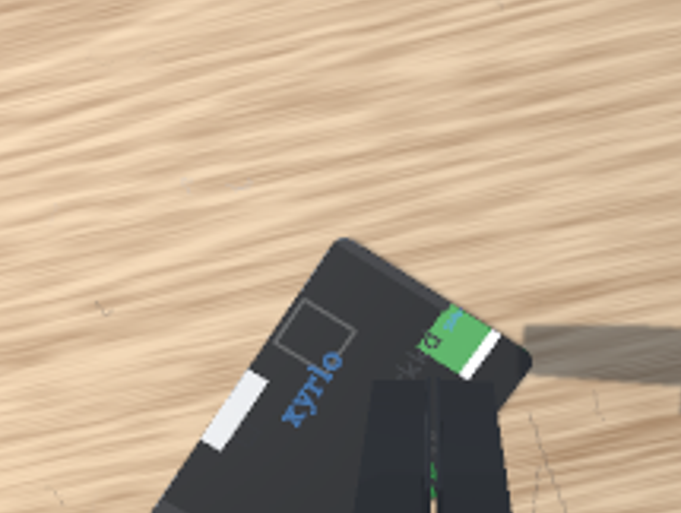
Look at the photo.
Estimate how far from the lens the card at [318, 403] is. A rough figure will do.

~18 cm

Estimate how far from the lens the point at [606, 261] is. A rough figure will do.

~17 cm

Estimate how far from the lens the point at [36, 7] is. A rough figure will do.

~16 cm

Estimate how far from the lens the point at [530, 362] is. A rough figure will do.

~17 cm

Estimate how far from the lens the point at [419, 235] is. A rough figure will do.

~17 cm

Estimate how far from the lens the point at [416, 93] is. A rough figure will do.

~16 cm

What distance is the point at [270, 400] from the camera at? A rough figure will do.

~18 cm

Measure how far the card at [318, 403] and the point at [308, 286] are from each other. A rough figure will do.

~3 cm

